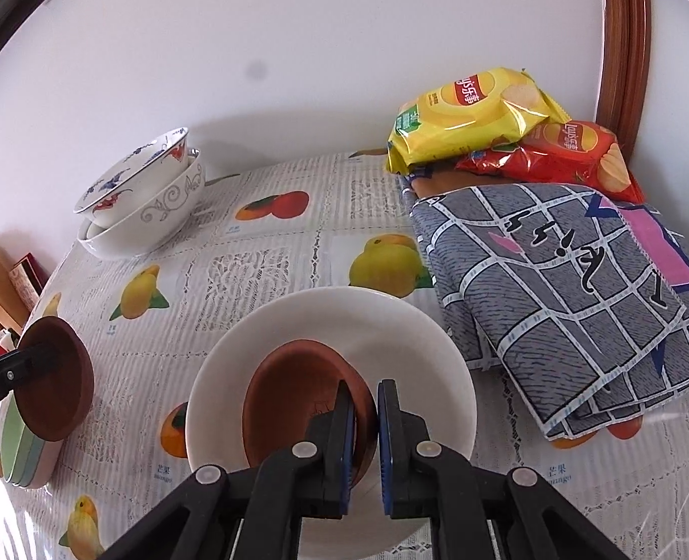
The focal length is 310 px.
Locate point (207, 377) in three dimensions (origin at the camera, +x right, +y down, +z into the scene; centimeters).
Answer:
(-6.5, 4.4, 13.0)

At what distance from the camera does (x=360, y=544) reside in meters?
0.076

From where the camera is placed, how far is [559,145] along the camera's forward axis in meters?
0.237

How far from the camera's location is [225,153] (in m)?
0.415

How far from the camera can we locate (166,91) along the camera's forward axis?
1.100ft

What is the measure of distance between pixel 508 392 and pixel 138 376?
0.902ft

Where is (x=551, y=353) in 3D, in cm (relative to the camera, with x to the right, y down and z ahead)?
(8.7, 2.9, 10.6)

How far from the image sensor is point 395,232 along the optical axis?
259 mm

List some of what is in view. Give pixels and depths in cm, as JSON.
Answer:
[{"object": "white bowl", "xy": [411, 330], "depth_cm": 13.7}]

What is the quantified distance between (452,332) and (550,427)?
0.084 m

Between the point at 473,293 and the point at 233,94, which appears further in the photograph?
the point at 233,94

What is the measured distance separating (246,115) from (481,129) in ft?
1.008

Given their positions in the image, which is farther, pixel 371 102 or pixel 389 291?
pixel 371 102

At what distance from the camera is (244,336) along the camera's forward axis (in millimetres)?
146

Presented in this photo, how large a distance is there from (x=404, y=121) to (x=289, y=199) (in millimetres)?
149

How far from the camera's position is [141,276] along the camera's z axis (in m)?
0.281

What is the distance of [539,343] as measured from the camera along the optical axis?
0.368ft

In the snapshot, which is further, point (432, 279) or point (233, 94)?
point (233, 94)
